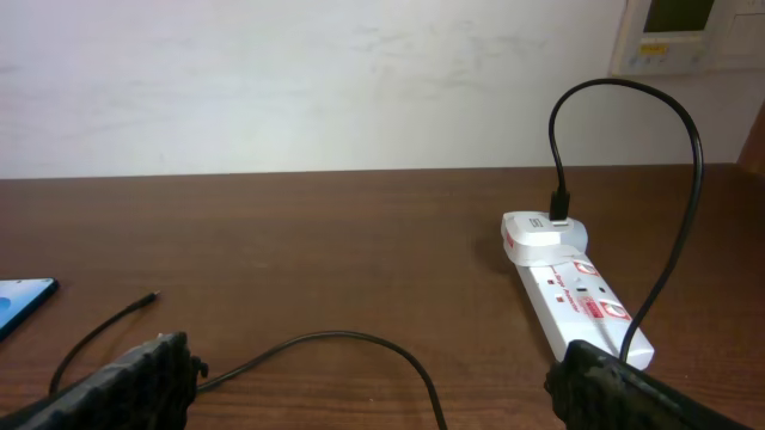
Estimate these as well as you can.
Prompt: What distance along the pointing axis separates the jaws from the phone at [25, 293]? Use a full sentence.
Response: The forward offset of the phone at [25, 293] from the gripper's fingertips along the tool axis is 9.1 inches.

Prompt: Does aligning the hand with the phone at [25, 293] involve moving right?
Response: Nope

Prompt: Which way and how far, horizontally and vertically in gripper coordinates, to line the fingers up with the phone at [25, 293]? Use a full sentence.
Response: Aligning the claw with the phone at [25, 293] in the tool frame takes 13.5 inches left and 6.0 inches down.

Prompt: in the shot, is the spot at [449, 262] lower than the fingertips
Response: Nope.

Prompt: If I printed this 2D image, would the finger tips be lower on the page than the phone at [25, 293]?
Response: Yep.

